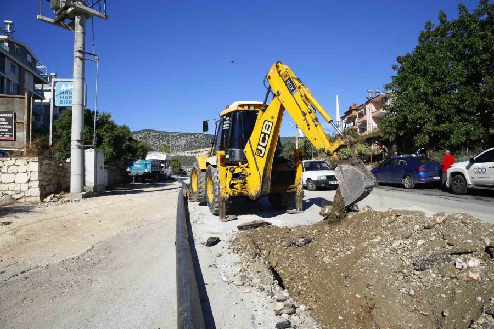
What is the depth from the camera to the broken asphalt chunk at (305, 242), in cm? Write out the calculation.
Edges: (294, 243), (313, 239)
Real size across the line of sight ~ 32.1 cm
Size in the image = sqrt((313 - 294)**2 + (243 - 239)**2) = 19 px
Focal length ~ 310 px
Depth = focal length * real size / size in the image = 310 * 32.1 / 19 = 523.7 cm
